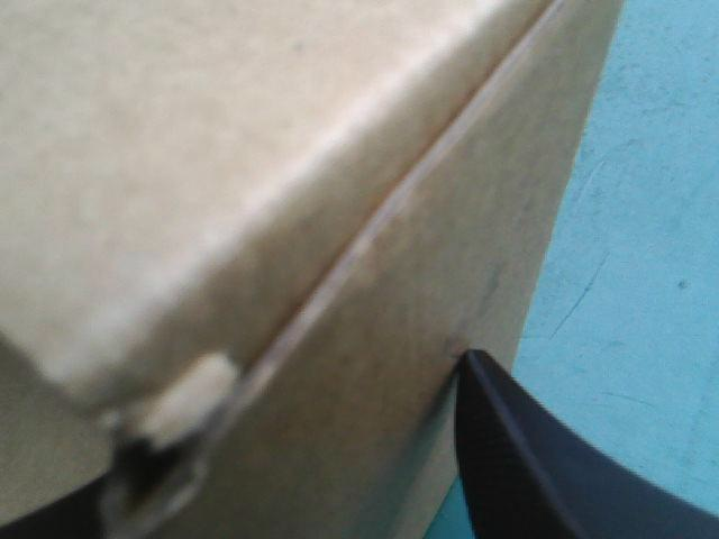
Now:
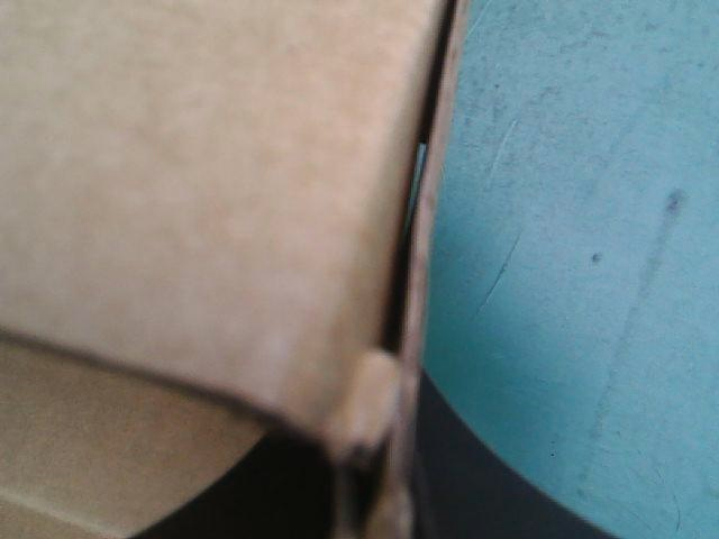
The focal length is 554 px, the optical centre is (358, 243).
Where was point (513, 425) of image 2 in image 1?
[598, 443]
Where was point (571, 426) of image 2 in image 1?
[661, 449]
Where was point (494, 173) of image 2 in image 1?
[581, 202]
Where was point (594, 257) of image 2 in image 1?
[681, 285]
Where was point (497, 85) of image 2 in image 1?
[584, 134]
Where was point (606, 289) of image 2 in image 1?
[694, 314]
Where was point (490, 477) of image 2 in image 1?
on the gripper
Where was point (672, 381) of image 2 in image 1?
out of view
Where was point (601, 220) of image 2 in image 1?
[686, 252]
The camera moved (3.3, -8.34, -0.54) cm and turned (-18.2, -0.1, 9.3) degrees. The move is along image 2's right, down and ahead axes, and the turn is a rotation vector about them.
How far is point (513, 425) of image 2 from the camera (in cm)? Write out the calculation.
In image 1: (598, 443)
Lens distortion: small
Without the rotation = (598, 443) rotated by (18.2, 0.1, -9.3) degrees = (601, 221)
Disparity in y = 221 - 425 = -204 px
Pixels from centre = 221 - 243 = -22 px
Depth = (focal length × move down - pixels from centre × move ahead) / disparity = (554 × (-8.34) - (-22) × (-0.54)) / (-204) = (-4620.36 - 11.88) / (-204) = -4632.24 / (-204) = 22.7 cm
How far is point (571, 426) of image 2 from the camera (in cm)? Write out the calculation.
In image 1: (661, 449)
Lens distortion: small
Without the rotation = (661, 449) rotated by (18.2, 0.1, -9.3) degrees = (661, 217)
Disparity in y = 217 - 426 = -209 px
Pixels from centre = 217 - 243 = -26 px
Depth = (focal length × move down - pixels from centre × move ahead) / disparity = (554 × (-8.34) - (-26) × (-0.54)) / (-209) = (-4620.36 - 14.04) / (-209) = -4634.4 / (-209) = 22.2 cm
